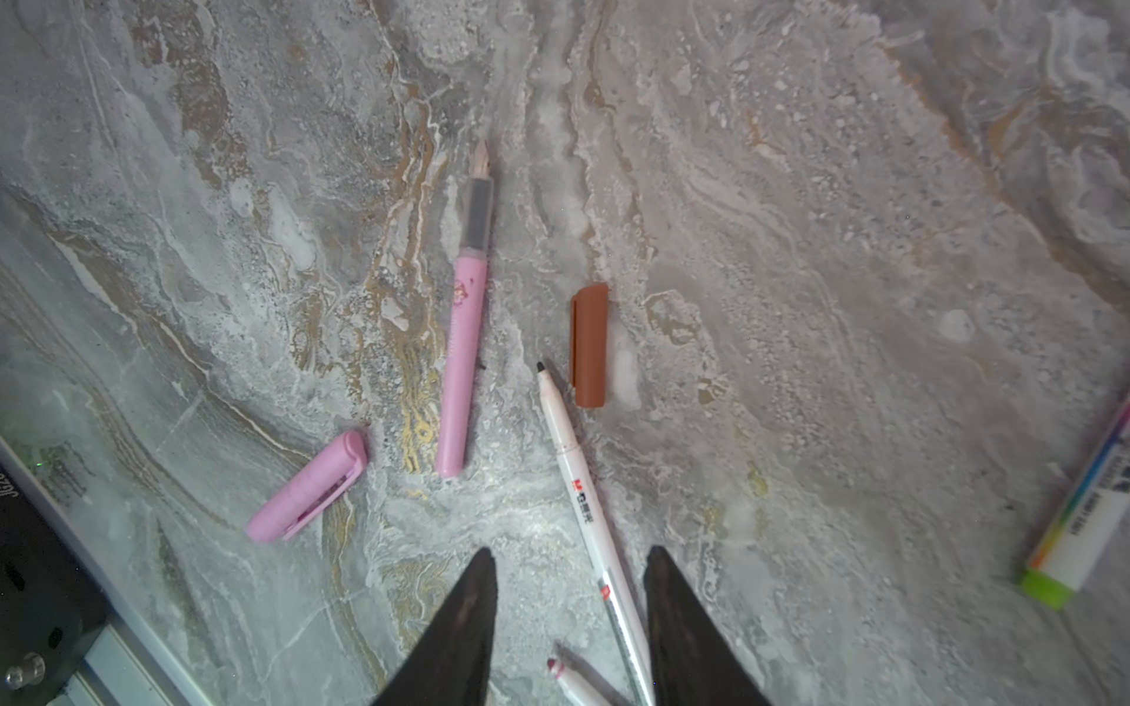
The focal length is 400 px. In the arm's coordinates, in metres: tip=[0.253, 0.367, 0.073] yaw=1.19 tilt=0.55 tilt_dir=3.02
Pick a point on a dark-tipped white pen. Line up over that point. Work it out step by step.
Dark-tipped white pen: pixel (581, 489)
Where the gripper would land: (588, 505)
Error right in the picture ≈ -0.003 m
Error up in the picture ≈ 0.005 m
Picture right, in the arm's axes = (cos(yaw), sin(yaw)) = (cos(1.19), sin(1.19)) = (0.372, 0.928)
Picture up, in the arm's axes = (-sin(yaw), cos(yaw)) = (-0.928, 0.372)
Move = error right × picture right + error up × picture up = -0.003 × (0.372, 0.928) + 0.005 × (-0.928, 0.372) = (-0.006, -0.001) m
New position = tip + move = (0.253, 0.367) + (-0.006, -0.001) = (0.247, 0.366) m
Length of the move = √((-0.006)² + (-0.001)²) = 0.006 m
Lined up already (within 0.02 m)? 0.006 < 0.02, so yes
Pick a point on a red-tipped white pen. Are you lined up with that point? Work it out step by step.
Red-tipped white pen: pixel (572, 678)
Where the gripper would land: (588, 505)
Error right in the picture ≈ -0.007 m
Error up in the picture ≈ -0.062 m
Picture right, in the arm's axes = (cos(yaw), sin(yaw)) = (cos(1.19), sin(1.19)) = (0.372, 0.928)
Picture up, in the arm's axes = (-sin(yaw), cos(yaw)) = (-0.928, 0.372)
Move = error right × picture right + error up × picture up = -0.007 × (0.372, 0.928) + (-0.062) × (-0.928, 0.372) = (0.055, -0.030) m
New position = tip + move = (0.253, 0.367) + (0.055, -0.030) = (0.308, 0.337) m
Length of the move = √(0.055² + (-0.030)²) = 0.063 m
Lined up (within 0.02 m)? 0.063 ≥ 0.02, so no
